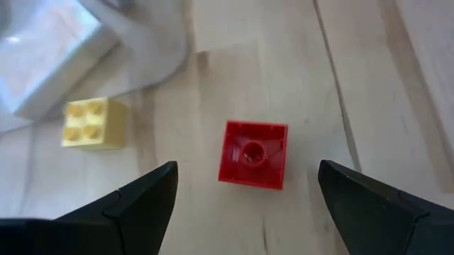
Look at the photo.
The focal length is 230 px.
1. Numbering the items starting from the image's left edge, which gets number 1, the yellow brick seen at (95, 123) or the red brick seen at (253, 154)?
the yellow brick
2. If the yellow brick seen at (95, 123) were shoved straight away from the red brick seen at (253, 154), which way would it slide in the camera's view, right or left?
left
